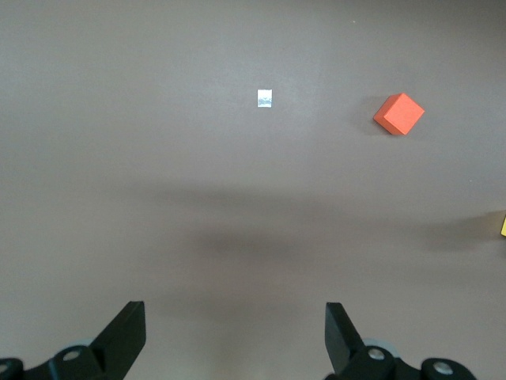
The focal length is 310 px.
Q1. Which side edge, left or right, would the orange-red cube at x=399, y=114 leave the frame through if it took the shortest horizontal path out?
A1. right

Q2. If the picture were gradually cropped from its right side, which of the small white tag at x=264, y=94 or the orange-red cube at x=399, y=114 would survive longer?
A2. the small white tag

